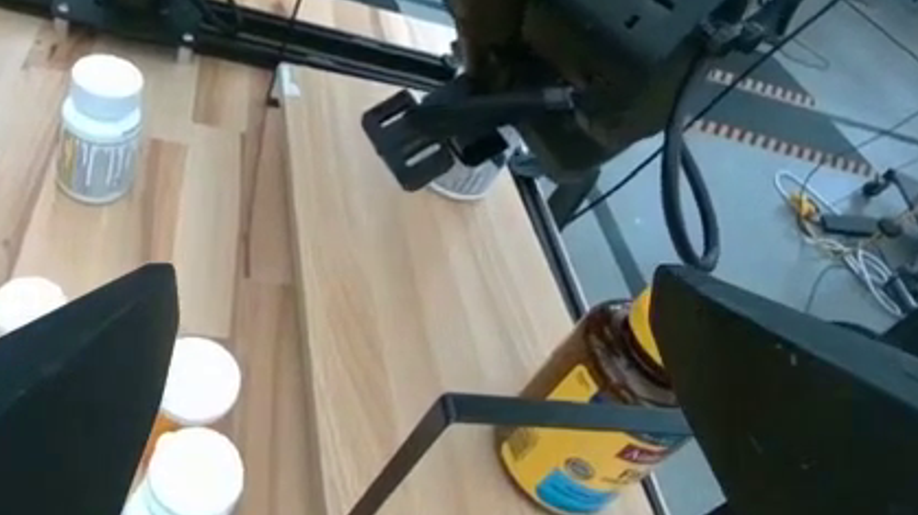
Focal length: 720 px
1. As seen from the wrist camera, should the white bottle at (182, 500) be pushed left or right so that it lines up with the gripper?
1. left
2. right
2.
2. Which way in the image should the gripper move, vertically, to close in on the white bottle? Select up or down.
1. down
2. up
1.
